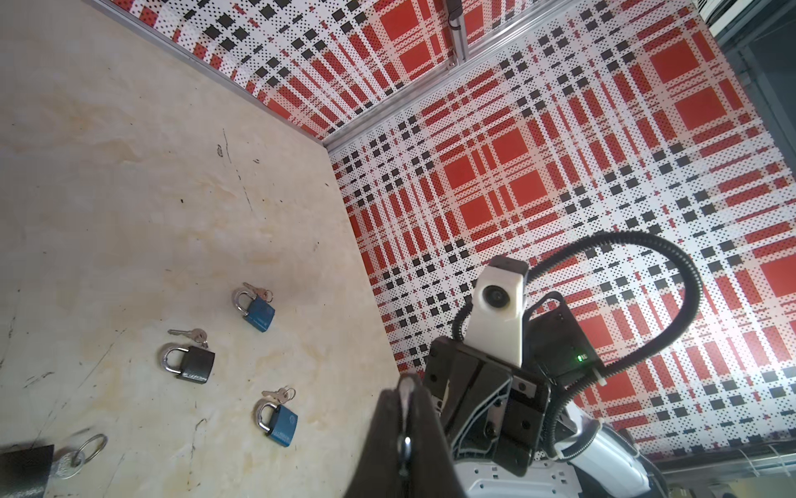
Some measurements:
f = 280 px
Input: Is the black padlock at column 197, row 358 or is the printed blue padlock at column 280, row 429 the farther one from the camera?
Output: printed blue padlock
Input: Roughly how long would you say the printed blue padlock at column 280, row 429 is? In cm, please. Just the number.
Output: 5.7
Input: How far from the key at column 197, row 334 is the black padlock at column 197, row 358? In cm, please. Just the number.
Output: 3.0
